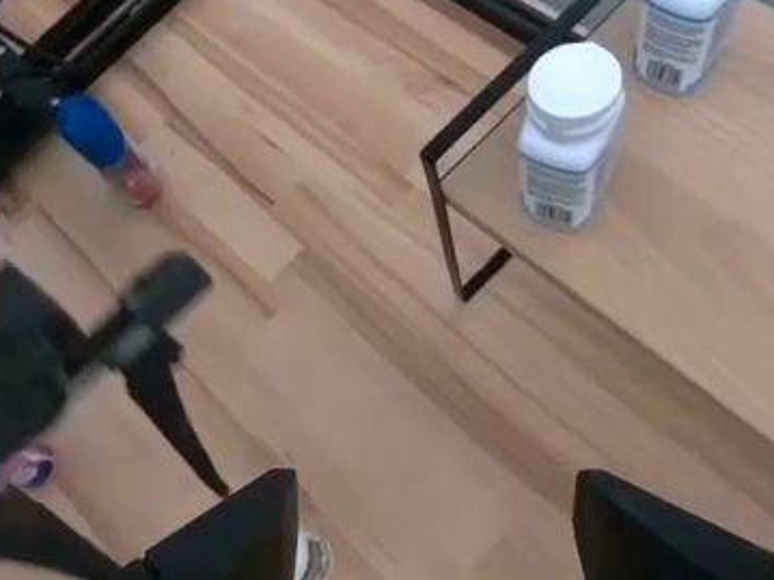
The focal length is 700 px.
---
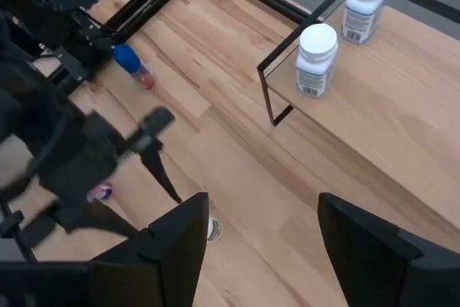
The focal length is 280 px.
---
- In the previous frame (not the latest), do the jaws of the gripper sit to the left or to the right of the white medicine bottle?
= left
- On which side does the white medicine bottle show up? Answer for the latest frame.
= right
